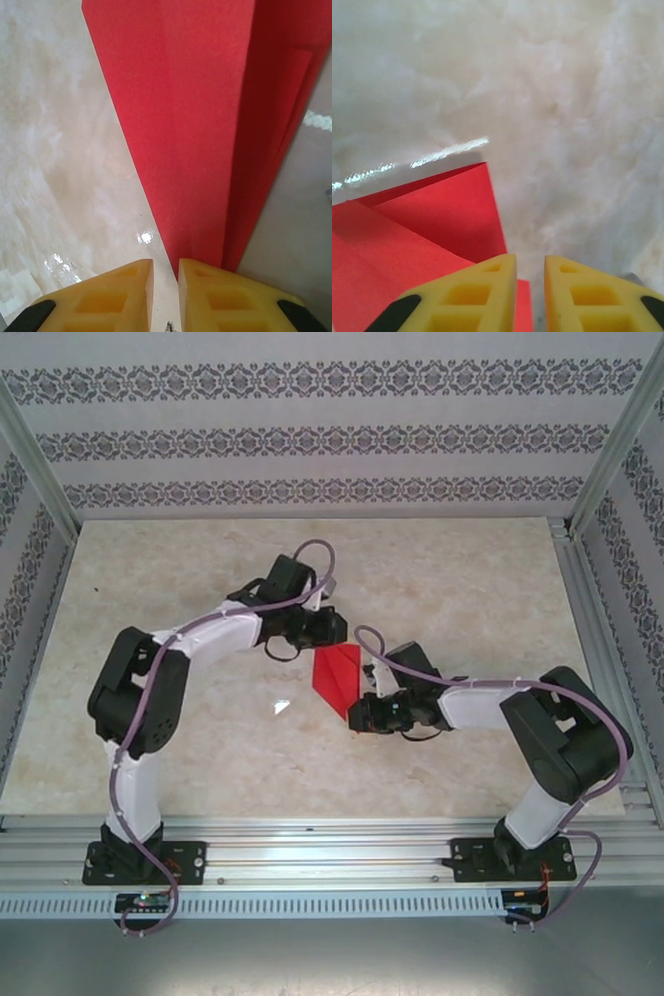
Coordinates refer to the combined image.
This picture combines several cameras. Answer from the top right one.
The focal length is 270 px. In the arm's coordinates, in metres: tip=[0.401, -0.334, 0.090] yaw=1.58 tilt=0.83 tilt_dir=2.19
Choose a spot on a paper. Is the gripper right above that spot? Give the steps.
Paper: at (415, 228)
Going straight down, the gripper lands at: (445, 230)
Error right in the image ≈ -0.016 m
Error up in the image ≈ 0.003 m
Image right, in the arm's axes = (cos(yaw), sin(yaw)) = (cos(1.58), sin(1.58)) = (-0.009, 1.000)
Image up, in the arm's axes = (-sin(yaw), cos(yaw)) = (-1.000, -0.009)
Move = error right × image right + error up × image up = -0.016 × (-0.009, 1.000) + 0.003 × (-1.000, -0.009) = (-0.003, -0.016) m
Goal = tip + move = (0.401, -0.334) + (-0.003, -0.016) = (0.398, -0.350) m
Distance to move = √((-0.003)² + (-0.016)²) = 0.016 m
Lined up (within 0.02 m)? 0.016 < 0.02, so yes
